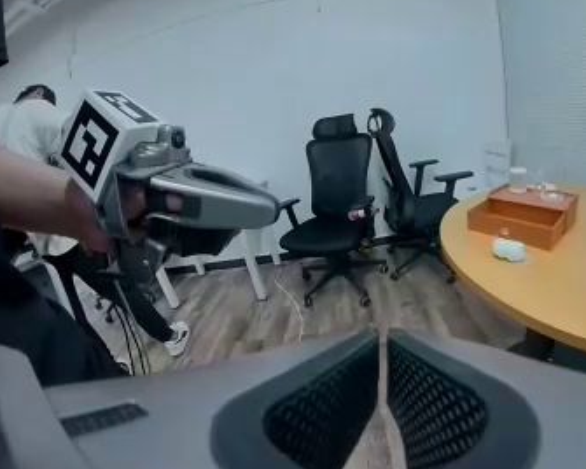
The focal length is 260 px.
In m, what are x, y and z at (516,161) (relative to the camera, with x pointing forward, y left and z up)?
(1.415, -1.608, 0.523)

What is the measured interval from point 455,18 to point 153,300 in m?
3.350

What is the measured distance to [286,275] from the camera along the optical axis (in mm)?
2182

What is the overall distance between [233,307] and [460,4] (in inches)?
113.76

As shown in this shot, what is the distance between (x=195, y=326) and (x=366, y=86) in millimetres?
2090

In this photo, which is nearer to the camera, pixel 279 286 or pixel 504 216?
pixel 504 216

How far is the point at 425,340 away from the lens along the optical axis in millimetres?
90

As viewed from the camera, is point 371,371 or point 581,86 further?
point 581,86

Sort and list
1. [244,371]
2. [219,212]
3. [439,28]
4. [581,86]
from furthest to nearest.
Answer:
1. [439,28]
2. [581,86]
3. [219,212]
4. [244,371]

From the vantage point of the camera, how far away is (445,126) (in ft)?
5.524

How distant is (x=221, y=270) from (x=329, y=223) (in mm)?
1264

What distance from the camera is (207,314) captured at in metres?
1.946

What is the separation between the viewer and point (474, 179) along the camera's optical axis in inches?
69.60

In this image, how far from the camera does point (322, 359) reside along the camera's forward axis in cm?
8.6

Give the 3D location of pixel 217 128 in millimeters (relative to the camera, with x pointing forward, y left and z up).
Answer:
(2153, 648, 839)

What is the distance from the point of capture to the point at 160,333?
1.522 meters

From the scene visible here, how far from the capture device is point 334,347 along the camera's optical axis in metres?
0.095
